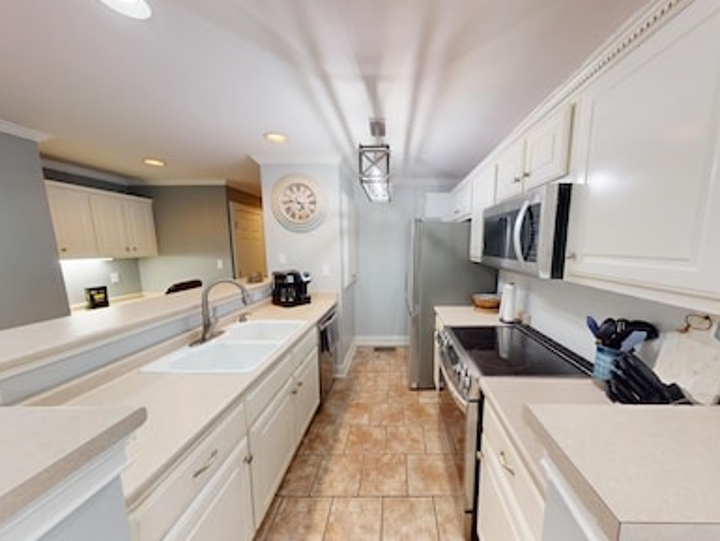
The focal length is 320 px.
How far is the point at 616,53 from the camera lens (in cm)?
95

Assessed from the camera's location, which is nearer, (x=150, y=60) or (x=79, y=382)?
(x=79, y=382)

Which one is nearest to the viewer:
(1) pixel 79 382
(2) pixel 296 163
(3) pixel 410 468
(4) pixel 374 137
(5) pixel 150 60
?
(1) pixel 79 382

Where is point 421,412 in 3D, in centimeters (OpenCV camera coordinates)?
(58, 121, 264)

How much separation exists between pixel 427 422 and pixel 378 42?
2.49 metres

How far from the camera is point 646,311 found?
1.13m

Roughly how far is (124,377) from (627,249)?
203 cm

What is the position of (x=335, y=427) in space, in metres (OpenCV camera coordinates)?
(-0.13, 1.24, 2.54)

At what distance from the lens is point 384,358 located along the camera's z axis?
3830 mm

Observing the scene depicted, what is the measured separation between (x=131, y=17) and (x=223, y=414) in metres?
1.54

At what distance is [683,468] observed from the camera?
1.68ft

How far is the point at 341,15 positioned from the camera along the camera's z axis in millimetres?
1245

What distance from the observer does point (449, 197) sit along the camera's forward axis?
151 inches

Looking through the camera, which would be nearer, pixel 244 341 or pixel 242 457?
pixel 242 457

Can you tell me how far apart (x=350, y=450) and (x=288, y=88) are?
231 cm

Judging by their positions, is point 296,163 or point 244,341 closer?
point 244,341

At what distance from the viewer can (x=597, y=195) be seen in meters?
1.02

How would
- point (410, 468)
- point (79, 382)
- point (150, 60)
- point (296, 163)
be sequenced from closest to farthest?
point (79, 382) < point (150, 60) < point (410, 468) < point (296, 163)

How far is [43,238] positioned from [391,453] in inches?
130

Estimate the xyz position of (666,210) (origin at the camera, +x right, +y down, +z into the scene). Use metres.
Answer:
(0.81, -0.15, 0.74)

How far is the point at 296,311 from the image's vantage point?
2.77 m

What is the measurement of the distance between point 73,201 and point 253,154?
2.13m

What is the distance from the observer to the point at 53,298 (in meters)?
3.13
